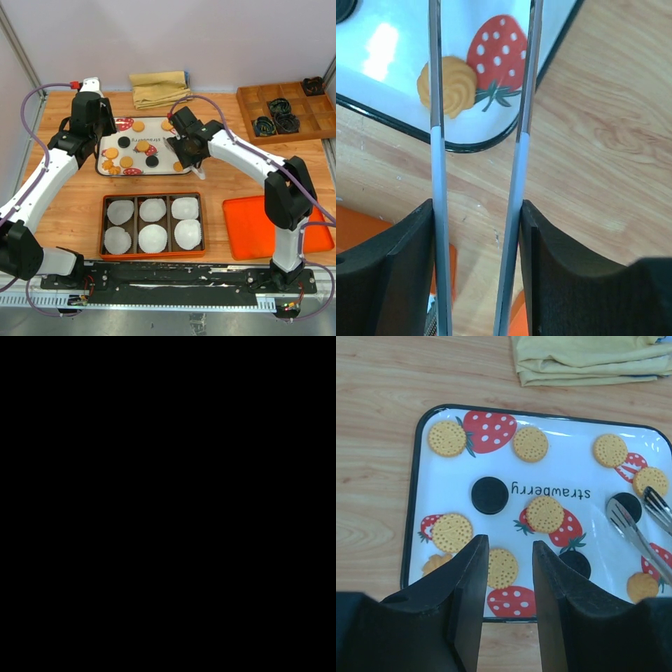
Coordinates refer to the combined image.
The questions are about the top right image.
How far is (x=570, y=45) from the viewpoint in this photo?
0.216m

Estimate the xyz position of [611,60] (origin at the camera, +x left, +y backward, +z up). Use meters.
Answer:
(-0.079, -0.223, 0.079)

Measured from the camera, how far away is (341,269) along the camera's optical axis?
6.2 cm

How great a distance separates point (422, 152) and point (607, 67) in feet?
0.505

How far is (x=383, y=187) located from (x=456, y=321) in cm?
15.8

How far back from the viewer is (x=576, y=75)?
22.4cm

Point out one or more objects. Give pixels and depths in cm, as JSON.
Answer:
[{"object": "golden swirl cookie", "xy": [453, 86], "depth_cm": 19.9}]

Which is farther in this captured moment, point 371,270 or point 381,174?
point 381,174

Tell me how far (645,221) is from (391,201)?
0.225 m

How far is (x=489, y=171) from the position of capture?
9.61 inches

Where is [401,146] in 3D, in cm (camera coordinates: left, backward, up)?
(7.9, -22.8, 1.6)

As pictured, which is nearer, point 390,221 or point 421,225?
point 421,225

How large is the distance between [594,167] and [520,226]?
0.429ft

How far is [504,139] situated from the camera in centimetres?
21.6

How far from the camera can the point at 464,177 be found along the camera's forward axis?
24.4 cm

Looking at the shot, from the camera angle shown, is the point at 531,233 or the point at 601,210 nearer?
the point at 531,233

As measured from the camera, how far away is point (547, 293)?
8.0cm

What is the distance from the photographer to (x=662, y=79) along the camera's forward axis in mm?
233
